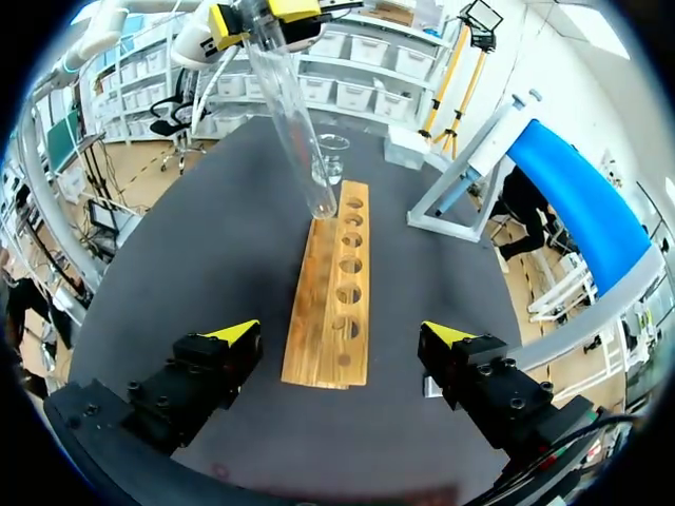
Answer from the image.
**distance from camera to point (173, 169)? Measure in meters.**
roughly 1.546 meters

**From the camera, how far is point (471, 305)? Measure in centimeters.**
roughly 29.6 centimeters

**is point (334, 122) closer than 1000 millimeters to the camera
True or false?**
false

